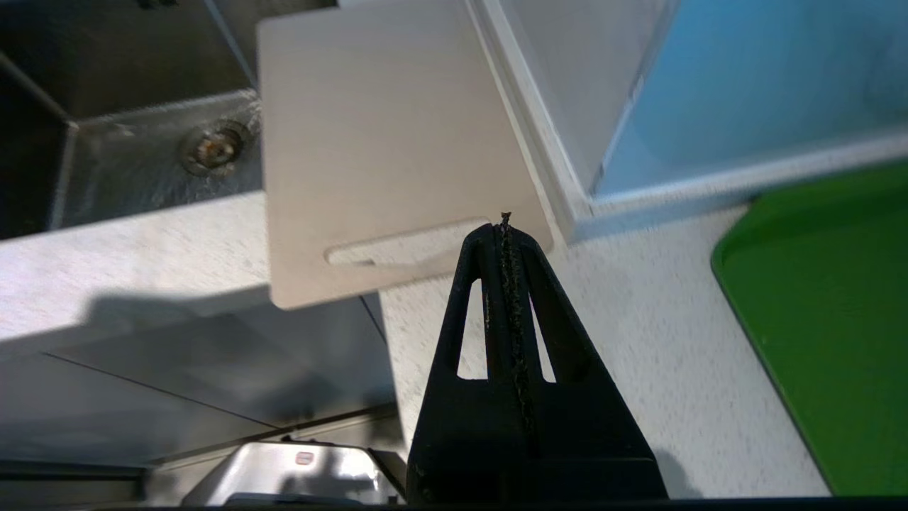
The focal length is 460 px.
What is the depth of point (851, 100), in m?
0.315
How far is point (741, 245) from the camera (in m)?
0.383
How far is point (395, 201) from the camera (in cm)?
42.2
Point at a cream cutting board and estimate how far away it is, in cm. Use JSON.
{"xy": [392, 155], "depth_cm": 44.3}
